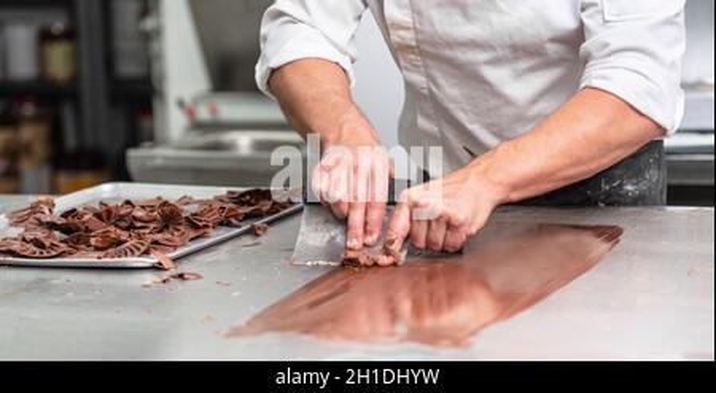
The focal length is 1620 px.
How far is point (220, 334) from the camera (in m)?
1.608
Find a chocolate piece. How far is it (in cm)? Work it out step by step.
Location: (126, 250)
Edge pixels: (99, 256), (148, 244)
Span in the image = √((148 − 99)² + (256 − 244)²) = 50 px
Real span ≈ 6.0 cm
Depth = focal length × real span ÷ span in the image = 1620 × 6.0 ÷ 50 = 194.4 cm
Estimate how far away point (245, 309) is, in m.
1.692
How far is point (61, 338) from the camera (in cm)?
160.9
